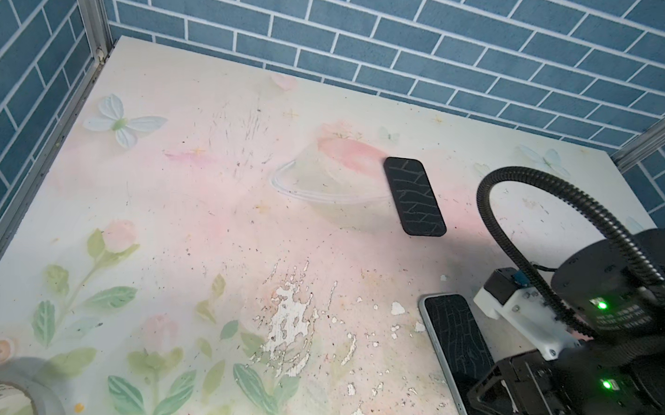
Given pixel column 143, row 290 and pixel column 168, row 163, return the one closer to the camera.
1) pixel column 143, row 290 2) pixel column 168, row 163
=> 1
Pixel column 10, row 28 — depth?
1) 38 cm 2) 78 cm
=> 1
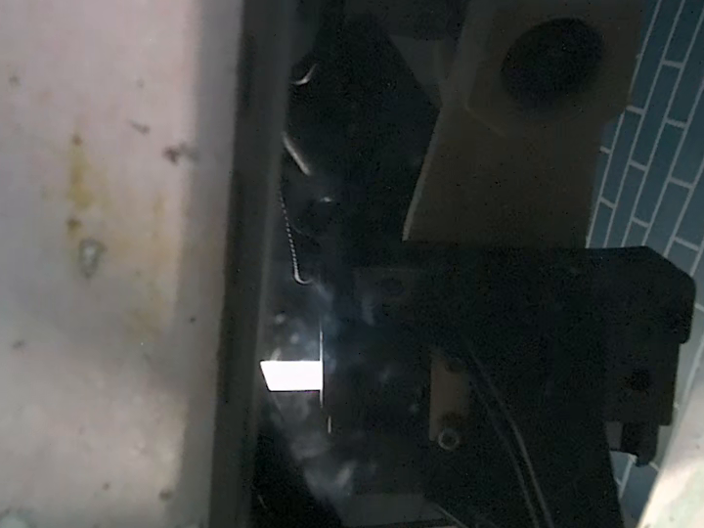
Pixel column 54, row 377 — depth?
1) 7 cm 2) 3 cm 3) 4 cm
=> 1
